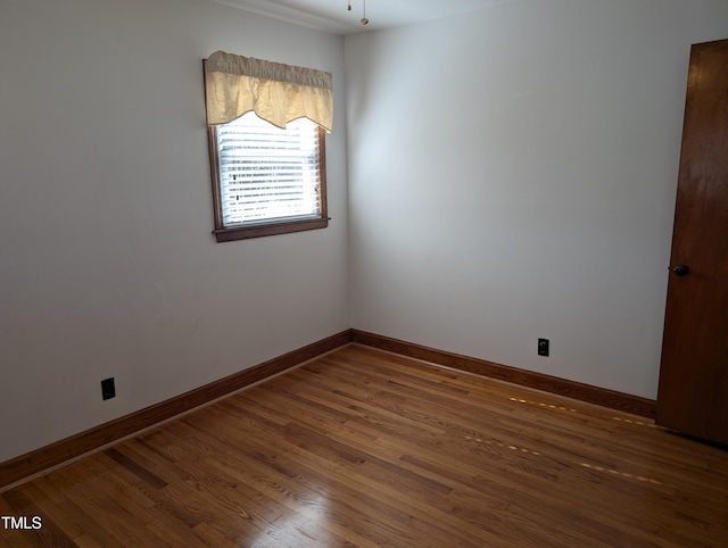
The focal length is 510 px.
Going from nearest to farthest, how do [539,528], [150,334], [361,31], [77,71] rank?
[539,528], [77,71], [150,334], [361,31]

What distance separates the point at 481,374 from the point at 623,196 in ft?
4.99

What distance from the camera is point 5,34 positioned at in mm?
2232

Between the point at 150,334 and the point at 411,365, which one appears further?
the point at 411,365

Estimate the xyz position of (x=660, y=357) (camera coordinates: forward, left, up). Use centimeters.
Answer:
(289, -168, -47)

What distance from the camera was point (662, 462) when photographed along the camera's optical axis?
101 inches

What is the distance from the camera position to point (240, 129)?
3256 mm

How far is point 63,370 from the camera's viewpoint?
2.57 m

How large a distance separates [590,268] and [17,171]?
308cm

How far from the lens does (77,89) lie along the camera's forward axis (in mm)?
2492

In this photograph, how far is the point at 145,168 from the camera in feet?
9.18

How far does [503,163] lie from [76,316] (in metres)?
2.65

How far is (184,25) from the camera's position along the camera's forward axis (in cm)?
289

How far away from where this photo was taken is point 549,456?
2.63m

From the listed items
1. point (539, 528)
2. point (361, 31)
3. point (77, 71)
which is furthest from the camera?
point (361, 31)

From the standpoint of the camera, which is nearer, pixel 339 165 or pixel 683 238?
pixel 683 238

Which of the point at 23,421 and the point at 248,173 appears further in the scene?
the point at 248,173

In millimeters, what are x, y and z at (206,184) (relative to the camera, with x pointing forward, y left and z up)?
(3121, 963, 546)

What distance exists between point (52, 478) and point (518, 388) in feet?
8.99

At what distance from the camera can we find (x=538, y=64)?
122 inches

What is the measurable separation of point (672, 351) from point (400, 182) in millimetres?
2085

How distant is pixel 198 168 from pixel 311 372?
5.41 ft

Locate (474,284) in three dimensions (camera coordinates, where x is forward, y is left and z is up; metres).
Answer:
(3.60, -0.78, -0.08)
